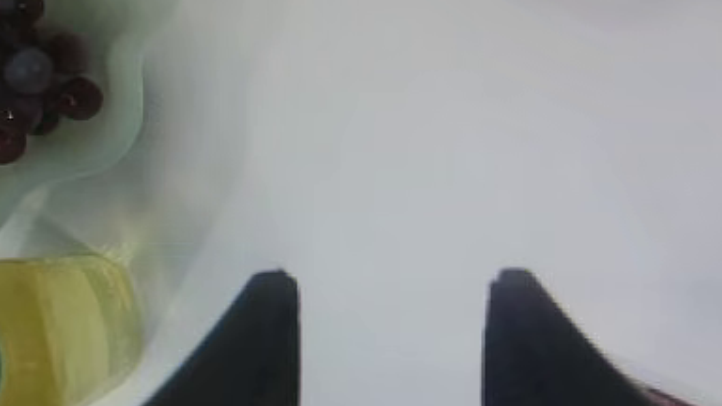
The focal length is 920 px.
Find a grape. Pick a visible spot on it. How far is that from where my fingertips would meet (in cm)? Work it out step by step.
Where the fingertips would meet: at (392, 335), depth: about 12.0 cm
Grape: at (29, 70), depth: about 36.4 cm
Forward = object depth - fingertip depth = 36.4 - 12.0 = 24.4 cm
Right of the fingertips: about -13.8 cm
Down from the fingertips: about -4.0 cm
Total distance = sqrt(forward^2 + right^2 + down^2) = sqrt(24.4^2 + (-13.8)^2 + (-4.0)^2) = 28.3 cm
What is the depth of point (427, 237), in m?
0.433
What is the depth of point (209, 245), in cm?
42.8
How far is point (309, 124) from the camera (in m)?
0.440
